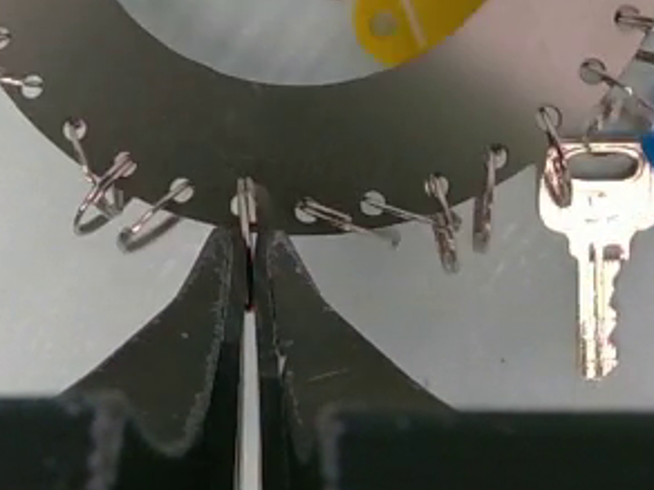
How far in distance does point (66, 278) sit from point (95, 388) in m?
0.128

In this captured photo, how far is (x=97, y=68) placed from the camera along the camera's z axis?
176 mm

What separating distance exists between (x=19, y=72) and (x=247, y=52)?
1.95 inches

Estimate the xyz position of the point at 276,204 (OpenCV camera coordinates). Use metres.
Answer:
(-0.010, -0.008, 0.180)

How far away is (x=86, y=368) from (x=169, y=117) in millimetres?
69

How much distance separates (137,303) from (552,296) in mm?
94

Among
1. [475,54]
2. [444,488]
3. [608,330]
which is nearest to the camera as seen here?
[444,488]

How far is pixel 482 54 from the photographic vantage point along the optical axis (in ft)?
0.570

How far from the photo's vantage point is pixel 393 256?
19.9 centimetres

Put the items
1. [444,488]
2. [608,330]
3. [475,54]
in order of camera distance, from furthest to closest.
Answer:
[608,330] > [475,54] > [444,488]

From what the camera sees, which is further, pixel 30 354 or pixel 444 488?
pixel 30 354

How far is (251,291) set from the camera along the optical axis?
0.118 metres

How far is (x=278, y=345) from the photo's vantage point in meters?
0.095

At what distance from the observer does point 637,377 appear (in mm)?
203

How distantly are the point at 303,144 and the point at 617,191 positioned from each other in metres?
0.065

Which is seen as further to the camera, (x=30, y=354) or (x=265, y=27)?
(x=30, y=354)

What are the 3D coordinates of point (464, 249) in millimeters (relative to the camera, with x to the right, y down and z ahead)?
(30, 1, 198)

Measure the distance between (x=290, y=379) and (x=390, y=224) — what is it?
9.7 centimetres

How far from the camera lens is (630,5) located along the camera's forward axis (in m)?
0.172

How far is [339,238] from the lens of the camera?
19.9cm

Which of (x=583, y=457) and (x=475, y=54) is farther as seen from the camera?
(x=475, y=54)

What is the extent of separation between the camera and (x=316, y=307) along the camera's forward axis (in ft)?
0.353

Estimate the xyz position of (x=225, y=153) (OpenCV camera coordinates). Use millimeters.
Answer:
(-21, -19, 178)
